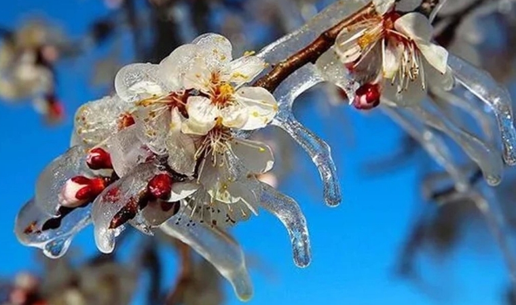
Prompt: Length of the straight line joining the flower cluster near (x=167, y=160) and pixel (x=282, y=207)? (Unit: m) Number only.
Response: 0.032

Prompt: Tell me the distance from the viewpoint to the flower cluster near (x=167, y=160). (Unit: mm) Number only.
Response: 287

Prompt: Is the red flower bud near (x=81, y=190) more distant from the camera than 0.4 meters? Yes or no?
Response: No.

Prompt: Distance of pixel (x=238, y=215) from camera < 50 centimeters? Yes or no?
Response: Yes.

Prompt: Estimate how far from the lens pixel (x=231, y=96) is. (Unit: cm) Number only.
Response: 29.2

